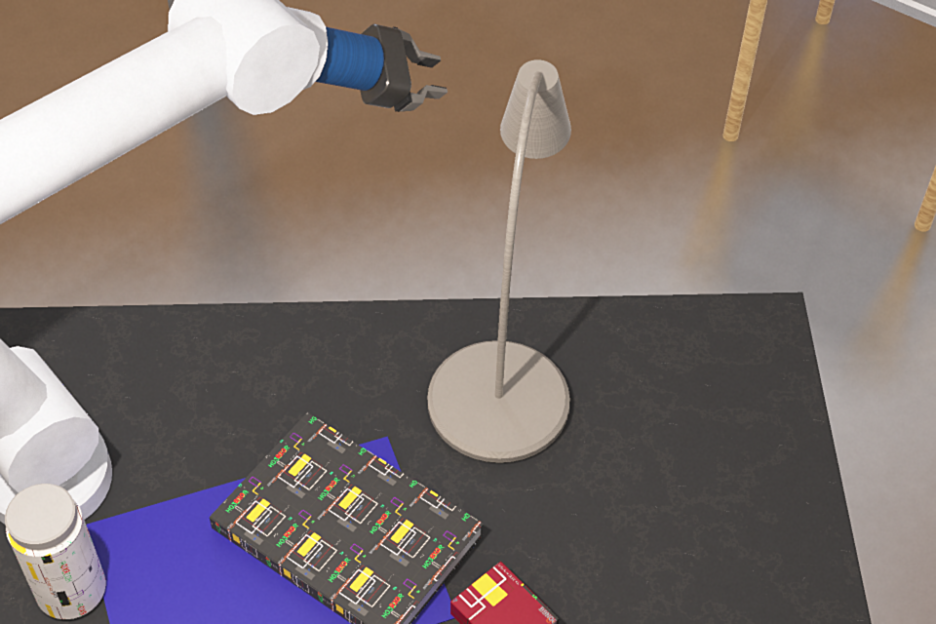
Operator: Give me the range from the camera to the book at <346, 526>. Use cm. Number only.
Robot: 157
Operator: How far is the spot at <716, 211> from the jar at <55, 551>, in cm? Number only.
Robot: 161
Operator: distance from camera to the jar at <55, 551>, in cm? Number only.
Robot: 143
Operator: Is it the spot at <380, 535> or the spot at <203, 139> that's farther from the camera?
Robot: spot at <203, 139>
